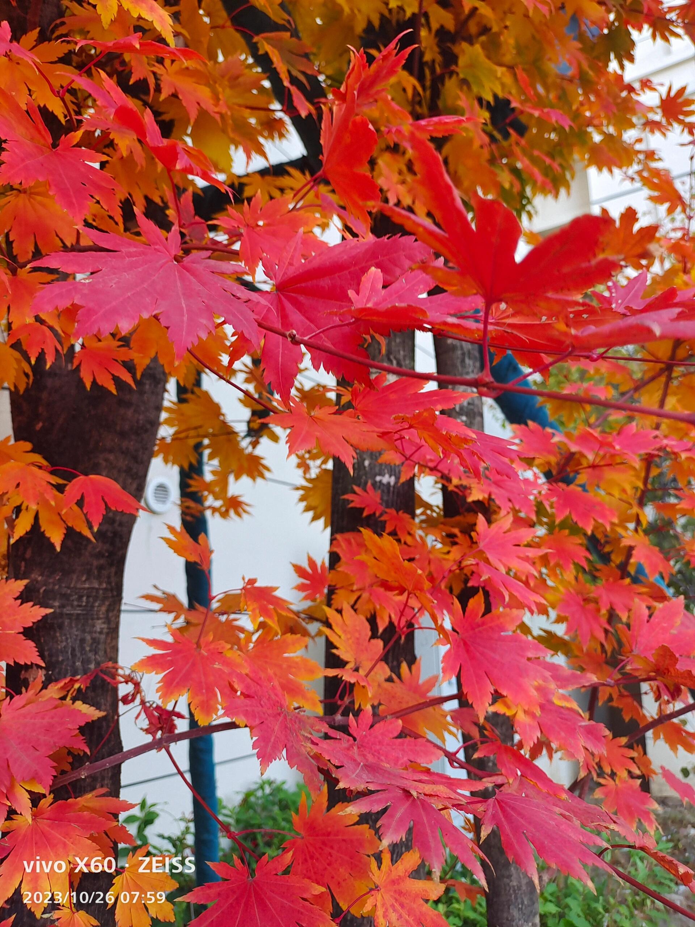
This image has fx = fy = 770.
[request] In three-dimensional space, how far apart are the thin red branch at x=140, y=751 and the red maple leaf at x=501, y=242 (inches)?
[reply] approx. 14.4 inches
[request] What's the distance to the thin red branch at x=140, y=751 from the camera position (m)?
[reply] approx. 0.468 meters
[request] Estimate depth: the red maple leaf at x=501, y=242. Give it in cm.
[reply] approx. 29.1 centimeters
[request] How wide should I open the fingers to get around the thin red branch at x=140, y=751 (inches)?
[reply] approx. 0.2 inches
